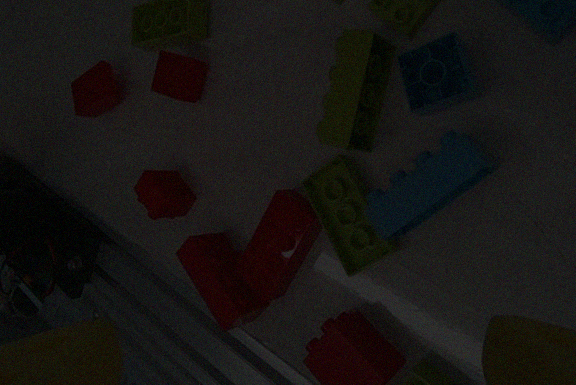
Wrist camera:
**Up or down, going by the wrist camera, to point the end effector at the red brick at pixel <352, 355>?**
The gripper should go down.

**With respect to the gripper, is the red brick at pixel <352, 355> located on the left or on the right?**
Right.

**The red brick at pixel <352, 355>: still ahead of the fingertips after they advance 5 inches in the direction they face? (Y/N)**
N

